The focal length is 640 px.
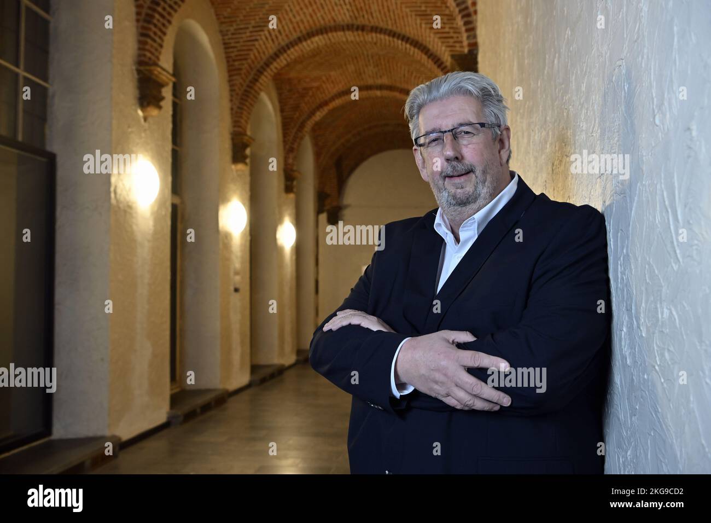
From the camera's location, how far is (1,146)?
16.7 ft

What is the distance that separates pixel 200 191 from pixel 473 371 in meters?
8.01

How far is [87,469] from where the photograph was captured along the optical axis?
5.12m

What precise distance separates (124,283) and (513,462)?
17.5 feet

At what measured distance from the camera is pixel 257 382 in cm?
1060

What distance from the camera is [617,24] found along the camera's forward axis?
4.46 ft

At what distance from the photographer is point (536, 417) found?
1.50 meters

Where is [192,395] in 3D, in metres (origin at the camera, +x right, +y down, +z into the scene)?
(-2.14, 1.76, 8.44)

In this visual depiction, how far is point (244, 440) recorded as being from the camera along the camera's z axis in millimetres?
6473

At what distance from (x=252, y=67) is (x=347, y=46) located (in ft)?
8.64

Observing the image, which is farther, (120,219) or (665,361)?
(120,219)

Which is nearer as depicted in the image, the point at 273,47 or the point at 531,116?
the point at 531,116

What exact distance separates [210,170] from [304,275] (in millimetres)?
7382

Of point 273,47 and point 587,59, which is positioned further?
point 273,47

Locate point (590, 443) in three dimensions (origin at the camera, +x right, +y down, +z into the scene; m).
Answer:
(0.57, 0.44, 1.55)

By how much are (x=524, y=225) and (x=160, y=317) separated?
20.0 ft

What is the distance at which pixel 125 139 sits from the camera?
6.19 metres

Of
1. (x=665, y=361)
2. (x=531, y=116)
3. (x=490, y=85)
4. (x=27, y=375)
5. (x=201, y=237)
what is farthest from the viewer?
(x=201, y=237)

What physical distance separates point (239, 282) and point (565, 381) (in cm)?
872

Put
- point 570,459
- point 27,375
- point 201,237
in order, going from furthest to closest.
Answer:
1. point 201,237
2. point 27,375
3. point 570,459

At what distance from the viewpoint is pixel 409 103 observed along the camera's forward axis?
1861mm

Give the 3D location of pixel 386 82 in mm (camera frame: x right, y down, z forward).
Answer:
(687, -3913, 13992)

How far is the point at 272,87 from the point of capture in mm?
12484
